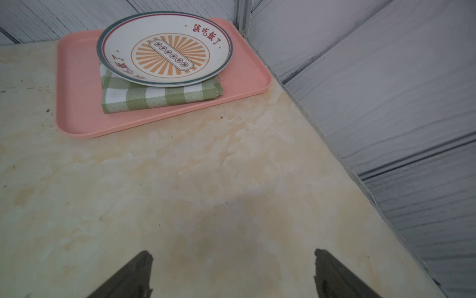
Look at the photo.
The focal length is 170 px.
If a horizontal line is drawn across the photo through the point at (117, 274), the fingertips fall above it.
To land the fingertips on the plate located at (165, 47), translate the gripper 12 cm to the left, 11 cm up and 25 cm forward.
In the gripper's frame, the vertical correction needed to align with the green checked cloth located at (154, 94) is 6 cm up.
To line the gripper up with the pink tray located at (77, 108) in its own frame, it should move 21 cm to the left and 4 cm up.
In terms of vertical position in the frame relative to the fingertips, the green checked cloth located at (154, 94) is further up.
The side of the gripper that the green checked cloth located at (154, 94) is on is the left.
